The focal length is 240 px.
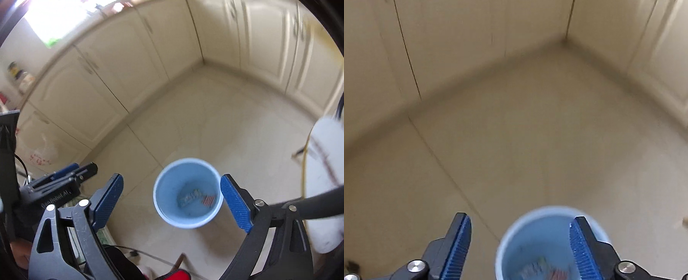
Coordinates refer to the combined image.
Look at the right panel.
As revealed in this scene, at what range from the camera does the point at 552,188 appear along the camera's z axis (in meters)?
0.515

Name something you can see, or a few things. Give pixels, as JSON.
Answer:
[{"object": "red-striped scrap", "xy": [559, 279]}, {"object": "crumpled wrapper", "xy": [532, 273]}]

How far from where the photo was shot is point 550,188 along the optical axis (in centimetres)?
51.5

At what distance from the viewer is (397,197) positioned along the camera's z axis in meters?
0.478

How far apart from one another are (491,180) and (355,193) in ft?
1.079

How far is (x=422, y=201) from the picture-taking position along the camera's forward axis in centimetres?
47.9

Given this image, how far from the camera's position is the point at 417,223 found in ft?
1.481

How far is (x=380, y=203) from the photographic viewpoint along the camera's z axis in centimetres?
46.7

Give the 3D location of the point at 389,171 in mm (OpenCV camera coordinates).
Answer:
(-294, 68, 511)

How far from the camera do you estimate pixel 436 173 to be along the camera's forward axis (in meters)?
0.518

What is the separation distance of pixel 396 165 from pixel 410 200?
0.098 metres

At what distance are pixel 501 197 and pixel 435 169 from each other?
16.1 centimetres

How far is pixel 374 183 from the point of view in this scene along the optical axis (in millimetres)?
492

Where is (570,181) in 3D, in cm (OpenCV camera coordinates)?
(12.0, 9.1, 52.7)
